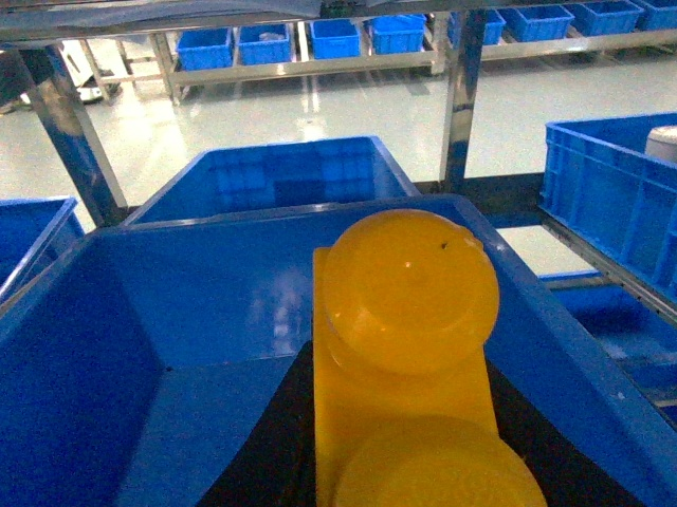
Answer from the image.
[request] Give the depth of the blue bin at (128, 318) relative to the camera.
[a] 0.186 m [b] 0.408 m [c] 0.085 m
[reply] b
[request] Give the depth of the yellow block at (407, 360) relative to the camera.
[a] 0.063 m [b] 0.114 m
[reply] a
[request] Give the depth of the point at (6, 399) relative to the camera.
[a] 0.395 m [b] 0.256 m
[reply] b
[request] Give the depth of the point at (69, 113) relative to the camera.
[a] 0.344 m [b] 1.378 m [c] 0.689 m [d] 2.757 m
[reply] c
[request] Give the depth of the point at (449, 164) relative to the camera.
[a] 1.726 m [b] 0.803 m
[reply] b
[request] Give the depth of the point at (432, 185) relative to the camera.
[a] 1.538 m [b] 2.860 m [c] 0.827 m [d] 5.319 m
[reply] c
